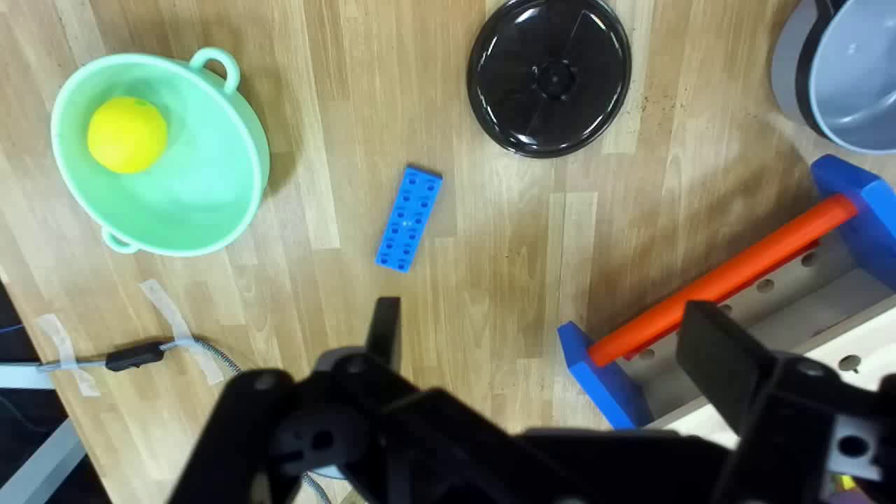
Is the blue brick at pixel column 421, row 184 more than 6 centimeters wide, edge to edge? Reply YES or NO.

NO

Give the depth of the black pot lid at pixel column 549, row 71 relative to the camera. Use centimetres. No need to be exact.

approximately 38 centimeters

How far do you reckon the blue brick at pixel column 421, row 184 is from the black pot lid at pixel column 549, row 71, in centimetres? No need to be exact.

approximately 13 centimeters

